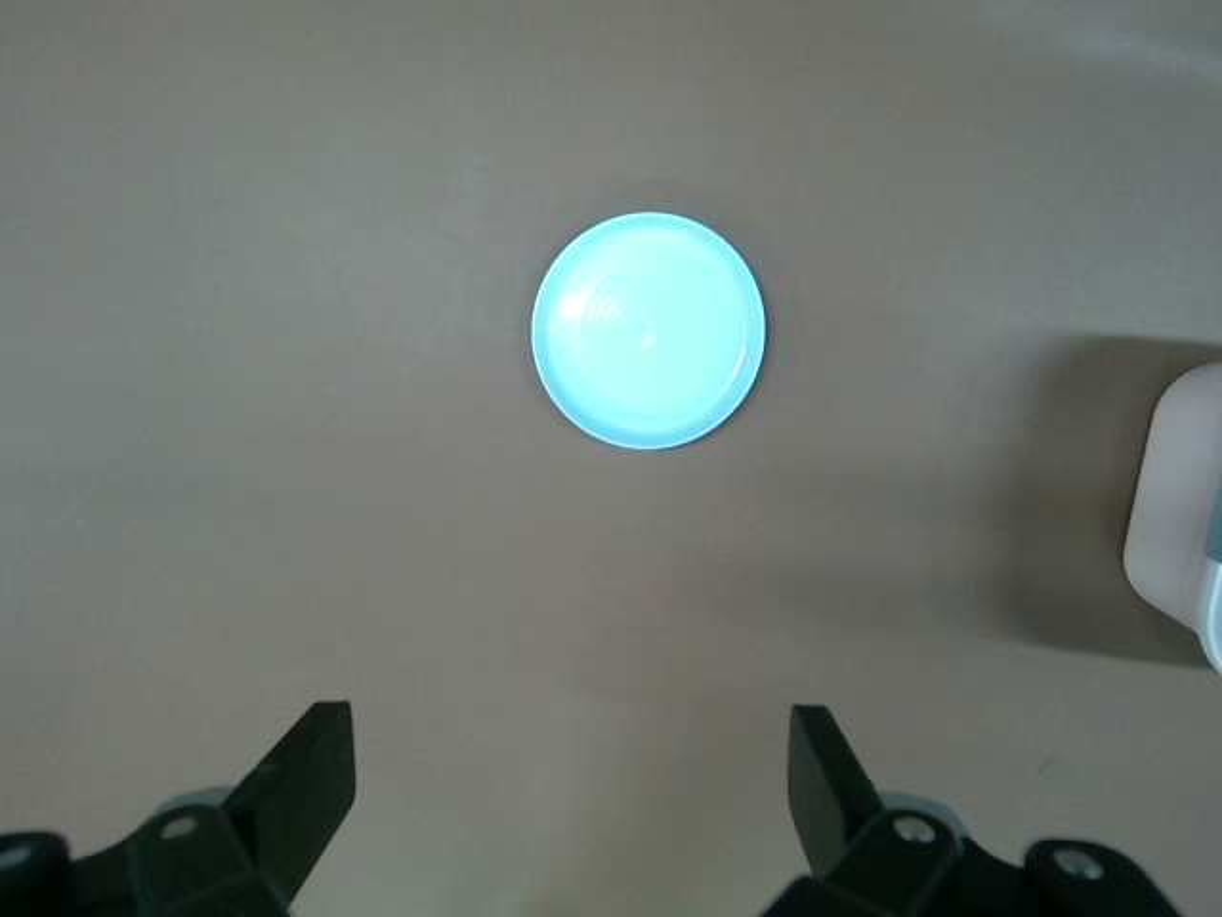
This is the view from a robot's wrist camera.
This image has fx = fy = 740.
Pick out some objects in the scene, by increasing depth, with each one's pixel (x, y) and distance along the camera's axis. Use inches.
1. white plastic container: [1173, 545], 20.3 in
2. light blue round plate: [650, 329], 23.7 in

